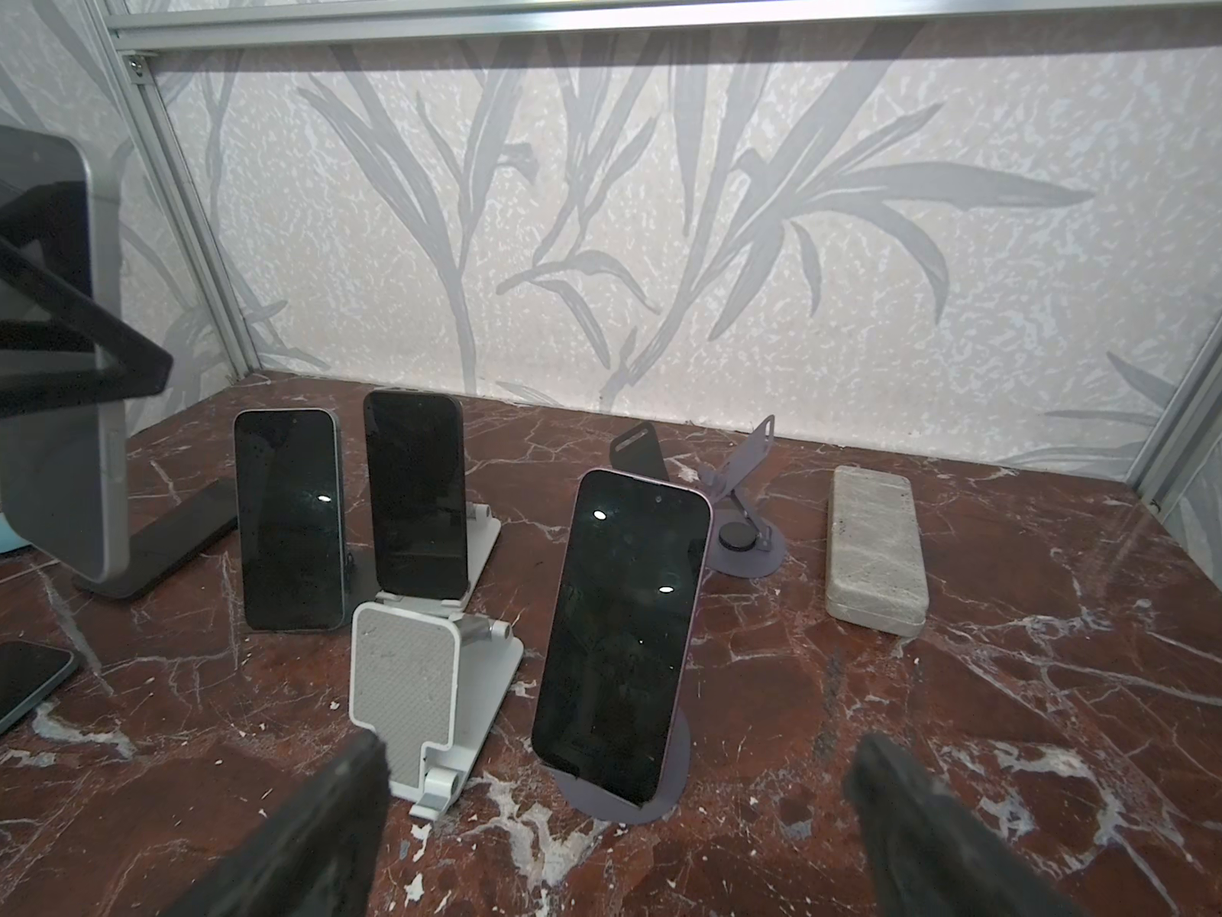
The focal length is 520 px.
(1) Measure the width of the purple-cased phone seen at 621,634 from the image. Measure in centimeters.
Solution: Approx. 7.0 cm
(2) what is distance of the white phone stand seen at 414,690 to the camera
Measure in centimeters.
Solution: Approx. 27.7 cm
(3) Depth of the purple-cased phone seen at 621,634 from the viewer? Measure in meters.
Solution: Approx. 0.256 m
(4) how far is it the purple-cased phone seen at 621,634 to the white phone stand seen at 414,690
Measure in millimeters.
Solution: Approx. 118 mm
